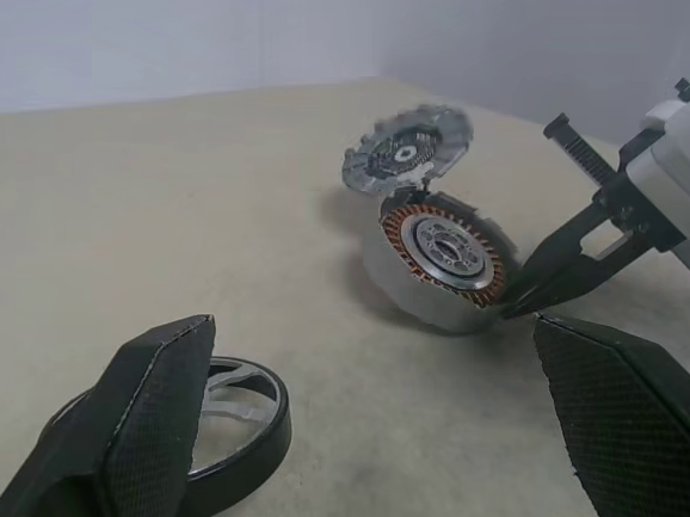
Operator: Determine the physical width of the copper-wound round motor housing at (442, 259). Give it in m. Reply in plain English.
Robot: The real-world width of the copper-wound round motor housing at (442, 259) is close to 0.075 m.
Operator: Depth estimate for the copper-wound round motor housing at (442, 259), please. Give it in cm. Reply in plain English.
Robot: From the viewpoint of this photo, the copper-wound round motor housing at (442, 259) is 24.4 cm away.
